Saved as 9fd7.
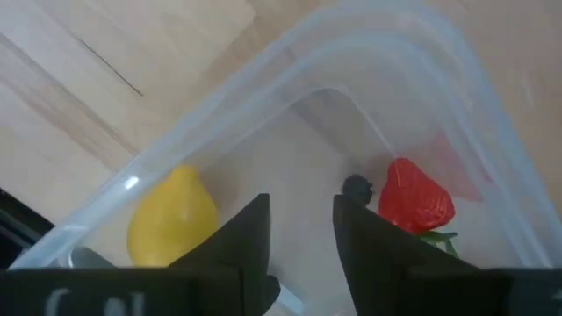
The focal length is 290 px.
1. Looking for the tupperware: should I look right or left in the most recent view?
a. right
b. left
a
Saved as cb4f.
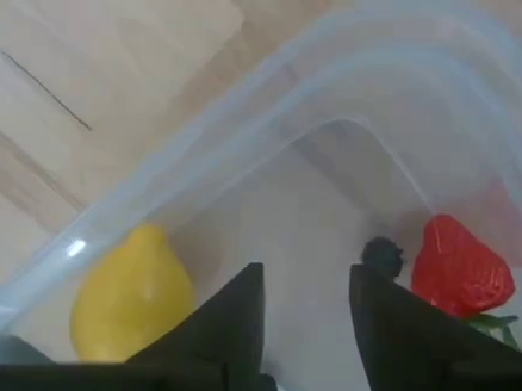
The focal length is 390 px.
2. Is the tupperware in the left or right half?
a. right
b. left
a
